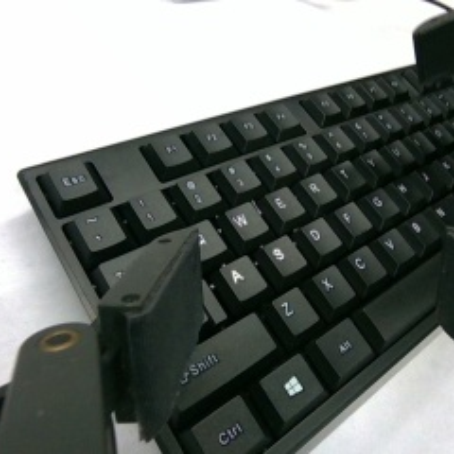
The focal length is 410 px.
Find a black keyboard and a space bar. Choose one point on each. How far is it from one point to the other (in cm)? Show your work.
Black keyboard: at (322, 182), depth ≈ 17.9 cm
Space bar: at (388, 316), depth ≈ 15.5 cm
Gap in the image plane ≈ 5.8 cm
Depth gap = 17.9 - 15.5 = 2.4 cm
Distance = sqrt(gap in the image plane^2 + depth gap^2) = sqrt(5.8^2 + 2.4^2) = 6.3 cm
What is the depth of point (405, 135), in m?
0.223
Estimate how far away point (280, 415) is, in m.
0.124
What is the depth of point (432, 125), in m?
0.236
